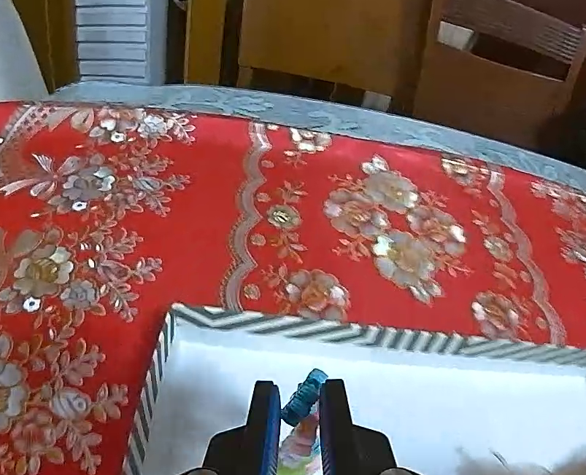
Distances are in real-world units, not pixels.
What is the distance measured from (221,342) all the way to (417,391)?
4.98 inches

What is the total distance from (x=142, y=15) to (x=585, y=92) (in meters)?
1.024

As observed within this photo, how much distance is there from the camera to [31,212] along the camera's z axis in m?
0.331

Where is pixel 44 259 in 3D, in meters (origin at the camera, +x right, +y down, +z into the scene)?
(-0.185, 0.013, 0.298)

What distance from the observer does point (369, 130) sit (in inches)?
19.64

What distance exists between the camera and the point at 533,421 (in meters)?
0.256

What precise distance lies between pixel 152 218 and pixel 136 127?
13.1 cm

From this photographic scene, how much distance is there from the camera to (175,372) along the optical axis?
24.6 centimetres

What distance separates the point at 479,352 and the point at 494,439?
59mm

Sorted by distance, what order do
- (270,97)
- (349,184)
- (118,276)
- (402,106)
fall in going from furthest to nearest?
(402,106), (270,97), (349,184), (118,276)

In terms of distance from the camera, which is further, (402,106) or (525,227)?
(402,106)

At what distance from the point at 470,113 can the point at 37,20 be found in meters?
0.968

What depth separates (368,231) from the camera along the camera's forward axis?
0.372m

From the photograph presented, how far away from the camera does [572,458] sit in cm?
23.6

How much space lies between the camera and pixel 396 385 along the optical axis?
0.264m

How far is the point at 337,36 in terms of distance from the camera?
84.3 cm

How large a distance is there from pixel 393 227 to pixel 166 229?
190mm

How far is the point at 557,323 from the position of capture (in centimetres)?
33.1

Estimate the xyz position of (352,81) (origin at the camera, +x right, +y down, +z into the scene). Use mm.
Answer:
(122, -329, 896)

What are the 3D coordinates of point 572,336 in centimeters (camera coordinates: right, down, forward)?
(23.8, 8.0, 32.2)

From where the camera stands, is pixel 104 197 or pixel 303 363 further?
pixel 104 197

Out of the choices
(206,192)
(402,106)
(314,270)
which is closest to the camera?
(314,270)

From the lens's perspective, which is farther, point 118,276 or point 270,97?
point 270,97
